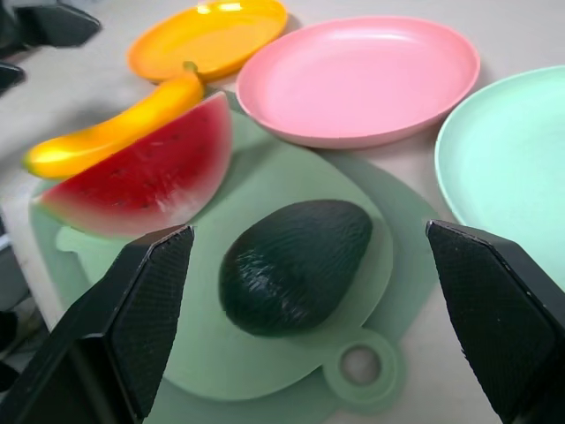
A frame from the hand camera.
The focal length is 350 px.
Does the camera see the yellow plate located at (212,34) from a shorter distance than the surface at (530,190)?

Nope

The surface at (71,265) vs the surface at (229,250): how much deeper into the scene is the first (meters)? Leave out the unit.

0.066

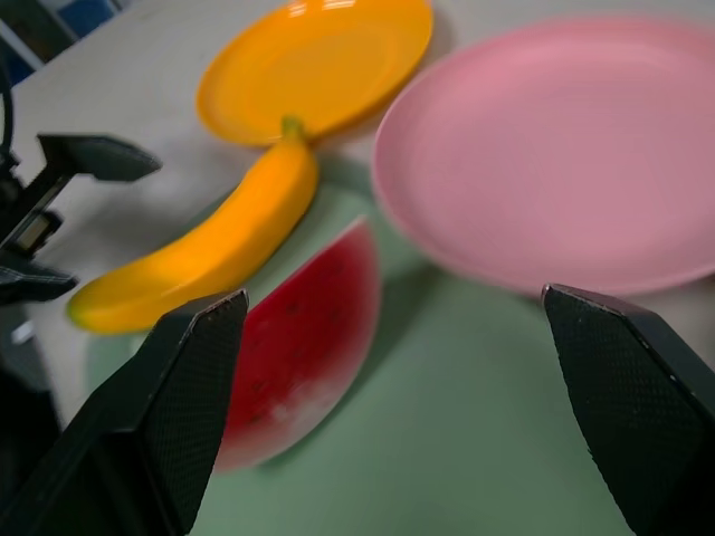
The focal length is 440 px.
Does the camera see the surface at (212,190) from a shorter distance than the watermelon located at (302,347)?

Nope

The surface at (330,137) vs the surface at (465,154): how much deeper into the scene is the first (meters)? Leave out the unit.

0.049

